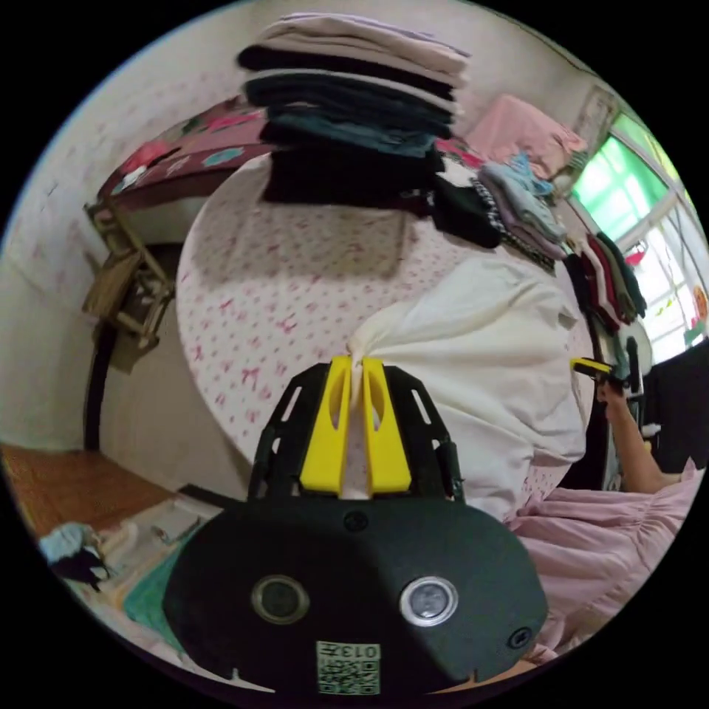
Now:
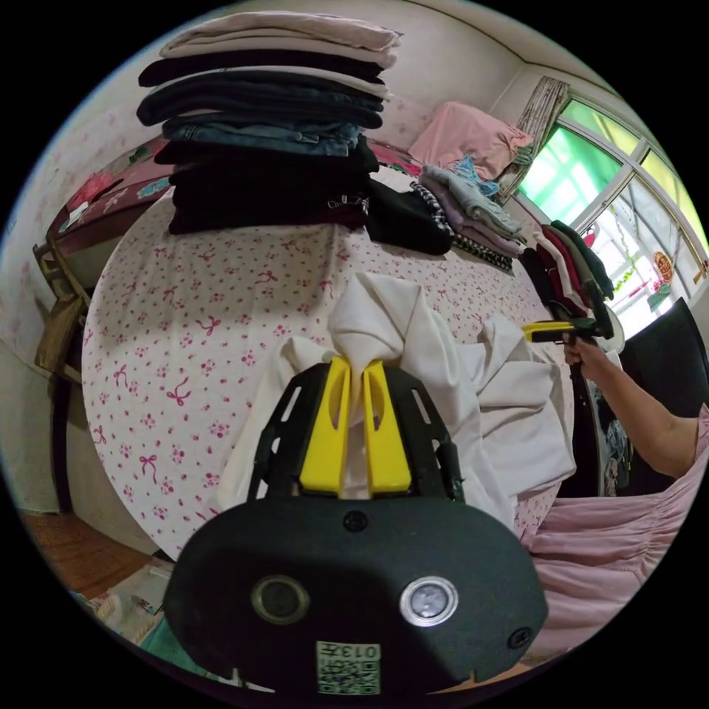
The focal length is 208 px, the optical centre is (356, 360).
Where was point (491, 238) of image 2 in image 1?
[538, 239]
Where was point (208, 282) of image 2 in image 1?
[307, 245]
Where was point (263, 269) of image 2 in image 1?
[351, 241]
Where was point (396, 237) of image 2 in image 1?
[455, 228]
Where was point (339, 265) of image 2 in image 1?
[410, 246]
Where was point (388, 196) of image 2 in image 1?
[451, 193]
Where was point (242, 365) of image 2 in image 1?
[338, 310]
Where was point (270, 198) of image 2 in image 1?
[357, 184]
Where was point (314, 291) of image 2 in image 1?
[392, 264]
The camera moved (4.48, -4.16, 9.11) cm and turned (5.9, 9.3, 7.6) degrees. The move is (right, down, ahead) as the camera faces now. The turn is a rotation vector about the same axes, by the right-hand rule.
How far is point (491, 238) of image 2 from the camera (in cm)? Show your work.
In image 1: (538, 239)
Lens distortion: too large to triangulate
Depth by eye ≈ 46.5 cm
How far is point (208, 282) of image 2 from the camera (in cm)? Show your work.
In image 1: (307, 245)
Lens distortion: too large to triangulate
Depth by eye ≈ 24.0 cm
